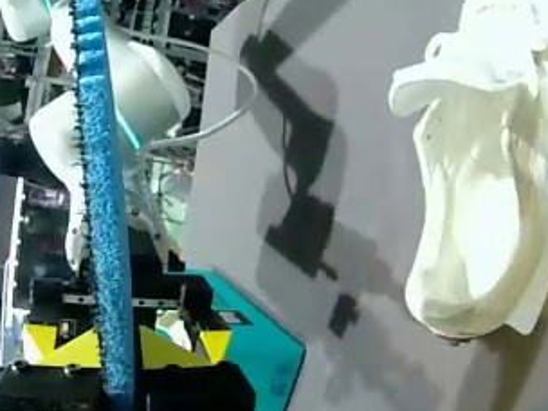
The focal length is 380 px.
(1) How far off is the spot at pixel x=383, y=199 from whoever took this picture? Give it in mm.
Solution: 410 millimetres
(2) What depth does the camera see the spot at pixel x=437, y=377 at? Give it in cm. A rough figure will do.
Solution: 30 centimetres
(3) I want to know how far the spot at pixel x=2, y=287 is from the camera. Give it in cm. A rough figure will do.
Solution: 502 centimetres
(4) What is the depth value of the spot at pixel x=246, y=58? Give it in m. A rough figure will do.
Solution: 0.77 metres
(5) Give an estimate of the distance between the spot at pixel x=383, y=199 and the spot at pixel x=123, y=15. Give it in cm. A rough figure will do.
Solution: 242 centimetres
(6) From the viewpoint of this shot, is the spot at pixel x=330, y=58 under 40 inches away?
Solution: Yes
